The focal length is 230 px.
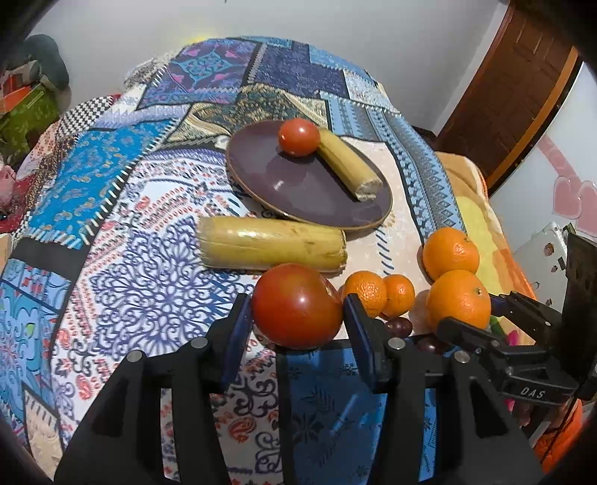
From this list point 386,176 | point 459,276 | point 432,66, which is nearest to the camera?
point 459,276

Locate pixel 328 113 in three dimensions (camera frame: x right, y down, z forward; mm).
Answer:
(51, -221, 355)

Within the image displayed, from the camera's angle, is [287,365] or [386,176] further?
[386,176]

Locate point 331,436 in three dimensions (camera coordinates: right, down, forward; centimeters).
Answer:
(1.9, 11.4, 9.7)

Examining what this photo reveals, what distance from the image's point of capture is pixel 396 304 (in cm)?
16.0

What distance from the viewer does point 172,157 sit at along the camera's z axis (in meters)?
0.211

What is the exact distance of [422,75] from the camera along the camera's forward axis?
129.7 centimetres

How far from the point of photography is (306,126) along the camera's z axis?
24.1 centimetres

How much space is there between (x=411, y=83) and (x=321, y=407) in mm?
2064

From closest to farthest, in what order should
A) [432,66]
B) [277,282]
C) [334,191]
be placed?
[277,282], [334,191], [432,66]

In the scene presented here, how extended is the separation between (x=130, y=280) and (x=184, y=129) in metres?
0.235

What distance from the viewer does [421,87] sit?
1.405 metres

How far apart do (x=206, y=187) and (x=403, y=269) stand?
8.19 inches

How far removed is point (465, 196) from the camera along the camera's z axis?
0.290 meters

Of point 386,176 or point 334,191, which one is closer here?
point 334,191

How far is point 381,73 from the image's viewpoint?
1271 mm

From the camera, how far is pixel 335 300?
0.112 meters

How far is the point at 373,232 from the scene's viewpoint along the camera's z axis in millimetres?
226

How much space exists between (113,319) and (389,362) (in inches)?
6.45

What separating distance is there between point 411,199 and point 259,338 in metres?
0.256

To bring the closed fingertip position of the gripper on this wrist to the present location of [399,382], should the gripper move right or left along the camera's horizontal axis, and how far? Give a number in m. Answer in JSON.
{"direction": "right", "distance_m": 0.031}

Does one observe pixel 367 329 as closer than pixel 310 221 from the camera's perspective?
Yes

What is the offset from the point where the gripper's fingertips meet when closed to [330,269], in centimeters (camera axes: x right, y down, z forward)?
(2.3, -1.4, 3.3)

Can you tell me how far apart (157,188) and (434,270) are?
282mm

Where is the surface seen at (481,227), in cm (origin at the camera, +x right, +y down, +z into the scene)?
(28.6, -2.2, 27.8)

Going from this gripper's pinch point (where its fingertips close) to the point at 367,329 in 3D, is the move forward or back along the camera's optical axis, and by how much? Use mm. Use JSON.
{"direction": "back", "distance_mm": 45}

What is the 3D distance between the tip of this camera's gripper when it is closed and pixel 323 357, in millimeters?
44
